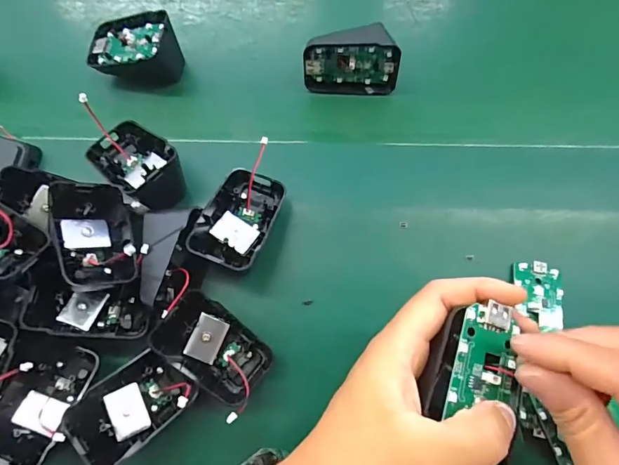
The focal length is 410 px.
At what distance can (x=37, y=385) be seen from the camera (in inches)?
10.32

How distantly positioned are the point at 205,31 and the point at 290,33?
0.072 m

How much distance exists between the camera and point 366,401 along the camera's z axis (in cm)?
17.6

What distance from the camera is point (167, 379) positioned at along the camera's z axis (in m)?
0.267

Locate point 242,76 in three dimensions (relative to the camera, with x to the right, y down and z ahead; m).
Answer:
(-0.055, -0.129, 0.341)

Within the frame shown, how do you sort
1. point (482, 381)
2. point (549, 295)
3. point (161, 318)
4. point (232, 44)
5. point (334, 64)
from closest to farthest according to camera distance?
point (482, 381) → point (161, 318) → point (549, 295) → point (334, 64) → point (232, 44)

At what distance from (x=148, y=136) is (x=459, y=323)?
0.771 ft

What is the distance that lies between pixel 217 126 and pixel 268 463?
0.779 ft

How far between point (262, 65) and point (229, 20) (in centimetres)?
5.2

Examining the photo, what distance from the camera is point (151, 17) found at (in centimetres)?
31.3

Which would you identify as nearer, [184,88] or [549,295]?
[549,295]

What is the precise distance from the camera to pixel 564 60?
44.1 centimetres

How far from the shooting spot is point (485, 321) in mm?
191

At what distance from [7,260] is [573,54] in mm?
542

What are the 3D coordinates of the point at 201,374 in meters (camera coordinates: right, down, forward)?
(-0.068, 0.089, 0.258)

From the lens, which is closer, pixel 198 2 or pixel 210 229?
pixel 210 229

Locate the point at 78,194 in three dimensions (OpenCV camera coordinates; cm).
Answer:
(-14.7, -2.4, 26.1)

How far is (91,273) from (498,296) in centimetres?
23.1

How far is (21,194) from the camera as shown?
0.263 m

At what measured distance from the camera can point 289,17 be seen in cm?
35.0

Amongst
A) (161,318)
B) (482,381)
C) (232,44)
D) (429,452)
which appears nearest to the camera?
(429,452)

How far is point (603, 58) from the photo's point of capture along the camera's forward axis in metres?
0.429
